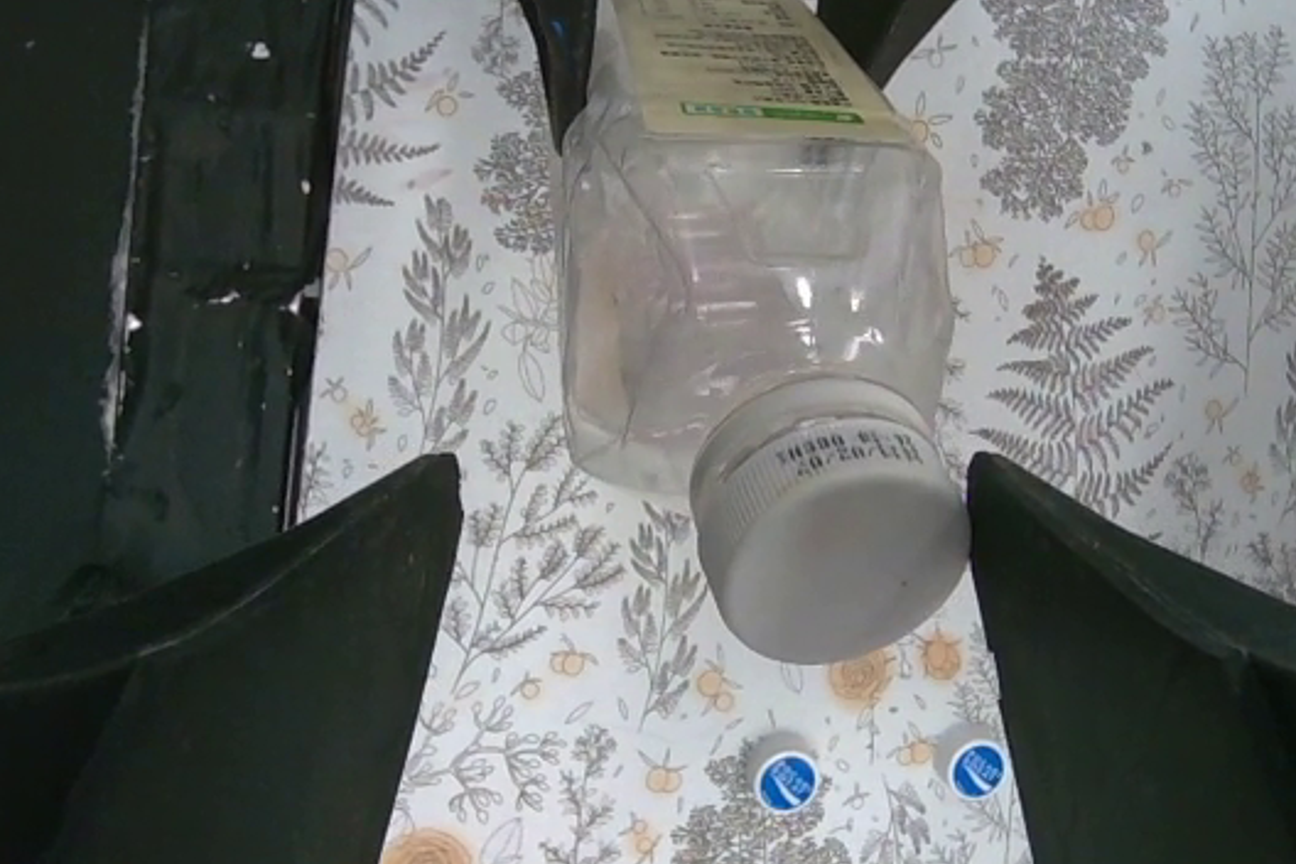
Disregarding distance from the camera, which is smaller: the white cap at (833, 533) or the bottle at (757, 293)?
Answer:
white cap
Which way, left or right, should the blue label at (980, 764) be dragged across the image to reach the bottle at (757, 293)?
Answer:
left
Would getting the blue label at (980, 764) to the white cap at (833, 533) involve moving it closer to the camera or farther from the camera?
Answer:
closer
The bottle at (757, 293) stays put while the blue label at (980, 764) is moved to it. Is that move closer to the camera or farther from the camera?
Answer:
closer
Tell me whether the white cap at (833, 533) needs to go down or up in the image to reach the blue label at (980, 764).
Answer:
down
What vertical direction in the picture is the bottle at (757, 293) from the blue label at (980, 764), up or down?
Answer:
up
